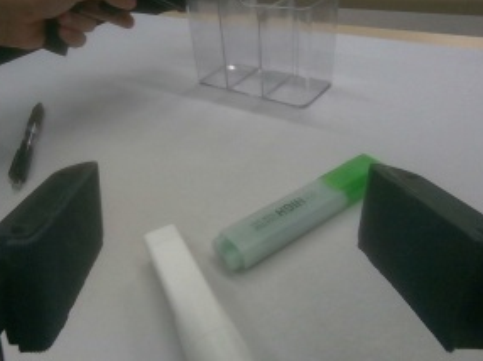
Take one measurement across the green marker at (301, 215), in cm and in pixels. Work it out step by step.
Real size ≈ 2.3 cm
Edges: (289, 194), (310, 229)
Apparent size = √((310 - 289)² + (229 - 194)²) = 41 px
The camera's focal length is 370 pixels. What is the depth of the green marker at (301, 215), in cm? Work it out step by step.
Distance = focal length · real size / apparent size = 370 · 2.3 / 41 = 20.8 cm
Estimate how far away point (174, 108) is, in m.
0.357
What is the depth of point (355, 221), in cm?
21.4
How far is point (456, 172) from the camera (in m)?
0.234
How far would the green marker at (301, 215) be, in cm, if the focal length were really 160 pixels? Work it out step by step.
Distance = focal length · real size / apparent size = 160 · 2.3 / 41 = 9.0 cm
